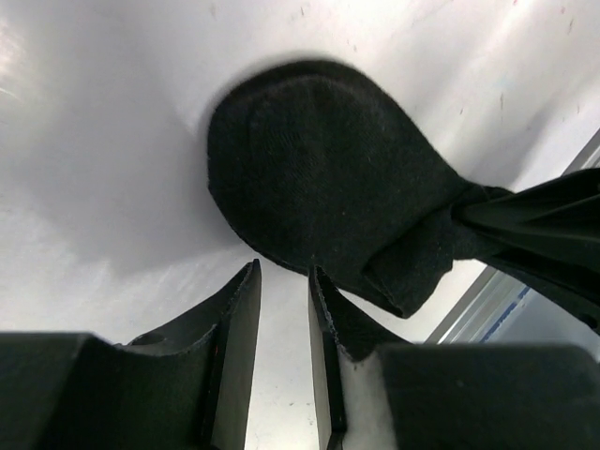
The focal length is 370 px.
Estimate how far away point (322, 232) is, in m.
0.17
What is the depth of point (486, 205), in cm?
20.6
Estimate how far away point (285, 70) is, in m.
0.14
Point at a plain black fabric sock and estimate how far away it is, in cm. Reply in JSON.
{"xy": [325, 177], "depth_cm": 16.1}
